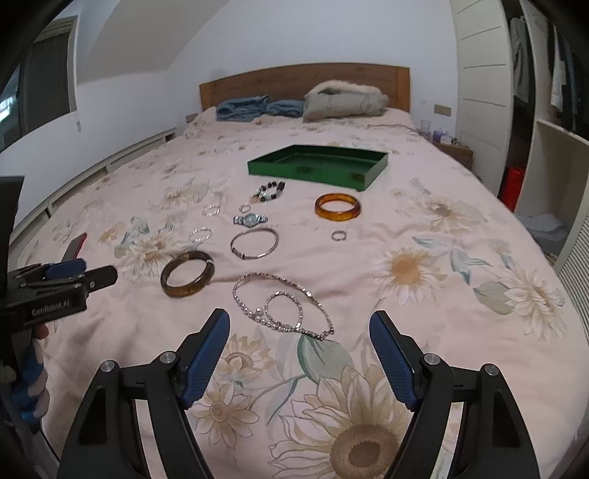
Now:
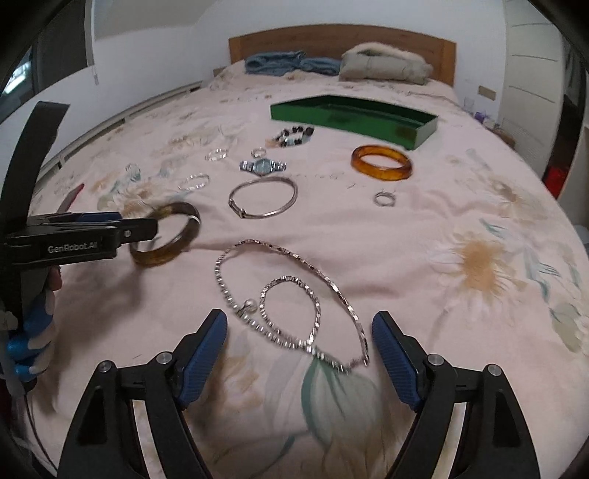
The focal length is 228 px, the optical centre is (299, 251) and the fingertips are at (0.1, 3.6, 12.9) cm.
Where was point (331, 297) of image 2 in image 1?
[307, 300]
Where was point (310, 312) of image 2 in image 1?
[296, 310]
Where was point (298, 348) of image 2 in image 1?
[292, 330]
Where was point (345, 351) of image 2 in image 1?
[319, 328]
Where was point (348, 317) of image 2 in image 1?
[318, 309]
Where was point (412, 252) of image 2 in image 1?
[357, 267]
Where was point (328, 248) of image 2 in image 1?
[302, 271]
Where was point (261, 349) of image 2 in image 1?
[270, 334]
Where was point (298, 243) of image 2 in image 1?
[283, 271]
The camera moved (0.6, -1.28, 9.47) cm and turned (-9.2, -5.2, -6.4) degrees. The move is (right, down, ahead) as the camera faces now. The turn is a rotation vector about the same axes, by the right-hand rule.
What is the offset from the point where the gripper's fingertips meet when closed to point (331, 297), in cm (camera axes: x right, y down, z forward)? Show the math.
In image 1: (307, 300)
Lens distortion: small
Corrected for the turn = (307, 300) rotated by (9.2, 5.2, 6.4) degrees = (324, 265)
Shift in y = 265 - 297 = -32 px
Pixels from centre = 265 - 251 = 14 px
Depth = (focal length * move down - pixels from centre * move ahead) / shift = (228 * (-1.28) - 14 * 9.47) / (-32) = (-291.84 - 132.58) / (-32) = -424.42 / (-32) = 13.3 cm
Right of the camera = (x - centre x) * depth / focal length = (331 - 299) * 13.3 / 228 = 1.9 cm
Down from the camera = (y - centre y) * depth / focal length = (297 - 251) * 13.3 / 228 = 2.7 cm
Offset = (right, down, depth) - fingertips = (1.9, 2.7, 13.3) - (0.1, 3.6, 12.9) = (1.8, -0.9, 0.4) cm
Between the fingers? maybe
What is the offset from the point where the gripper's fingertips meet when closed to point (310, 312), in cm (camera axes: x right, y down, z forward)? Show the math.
In image 1: (296, 310)
Lens distortion: small
Corrected for the turn = (296, 310) rotated by (9.2, 5.2, 6.4) degrees = (312, 273)
Shift in y = 273 - 312 = -39 px
Pixels from centre = 273 - 251 = 22 px
Depth = (focal length * move down - pixels from centre * move ahead) / shift = (228 * (-1.28) - 22 * 9.47) / (-39) = (-291.84 - 208.34) / (-39) = -500.18 / (-39) = 12.8 cm
Right of the camera = (x - centre x) * depth / focal length = (310 - 299) * 12.8 / 228 = 0.6 cm
Down from the camera = (y - centre y) * depth / focal length = (312 - 251) * 12.8 / 228 = 3.4 cm
Offset = (right, down, depth) - fingertips = (0.6, 3.4, 12.8) - (0.1, 3.6, 12.9) = (0.5, -0.2, -0.1) cm
Between the fingers? yes
